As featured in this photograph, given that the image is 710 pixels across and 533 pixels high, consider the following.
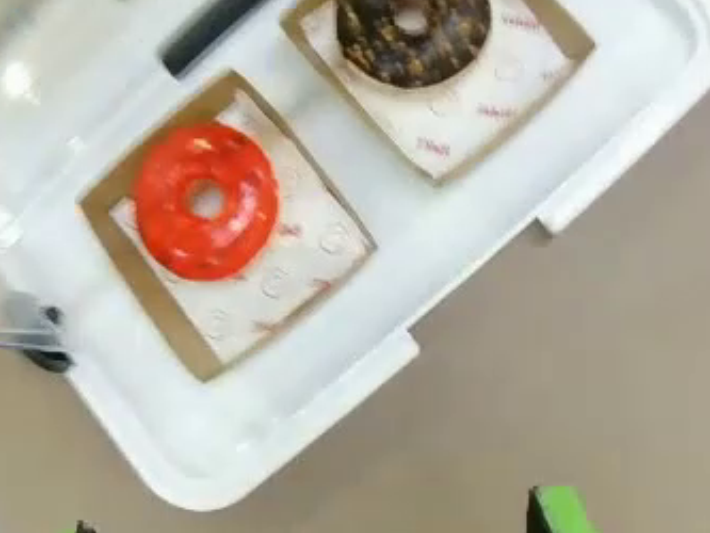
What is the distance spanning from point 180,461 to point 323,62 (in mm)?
257

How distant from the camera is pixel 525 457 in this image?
0.45 m

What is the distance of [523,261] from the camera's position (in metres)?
0.46

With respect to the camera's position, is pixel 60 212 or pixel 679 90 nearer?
pixel 679 90

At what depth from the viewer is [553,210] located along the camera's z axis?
431 millimetres

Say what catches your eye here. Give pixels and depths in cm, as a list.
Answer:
- red donut [205, 197]: 45.5 cm
- chocolate donut [414, 13]: 44.2 cm

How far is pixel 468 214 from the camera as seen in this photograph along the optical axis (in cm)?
45.6

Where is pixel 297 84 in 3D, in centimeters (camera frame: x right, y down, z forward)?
(-3.4, -11.4, 47.3)

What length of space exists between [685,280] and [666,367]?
0.05 m

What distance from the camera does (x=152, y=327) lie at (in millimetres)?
452

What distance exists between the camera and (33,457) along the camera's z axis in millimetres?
480

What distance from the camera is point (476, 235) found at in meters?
0.45

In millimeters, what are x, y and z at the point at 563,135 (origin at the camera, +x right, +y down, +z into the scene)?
(127, -78, 452)

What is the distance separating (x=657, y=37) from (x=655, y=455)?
0.831 feet

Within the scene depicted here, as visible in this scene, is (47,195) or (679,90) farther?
(47,195)

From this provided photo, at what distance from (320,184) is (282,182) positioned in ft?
0.07

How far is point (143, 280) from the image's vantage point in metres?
0.45
